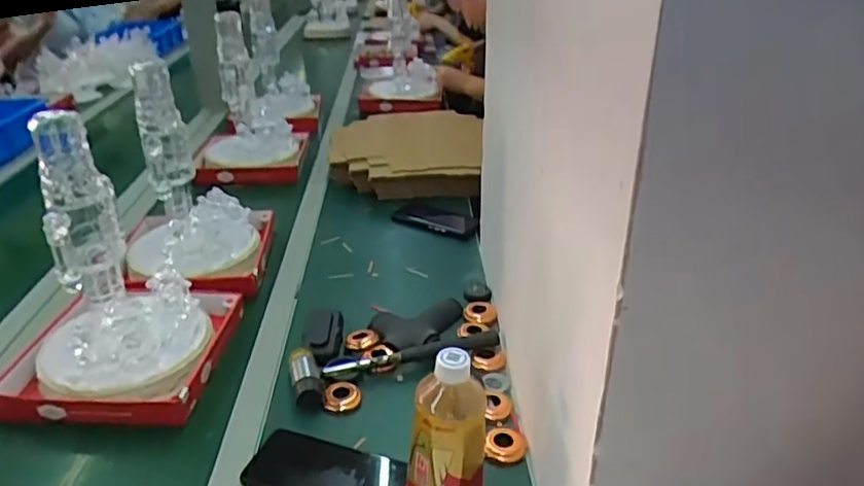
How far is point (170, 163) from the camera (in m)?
0.886
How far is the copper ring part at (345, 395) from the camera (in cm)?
77.3
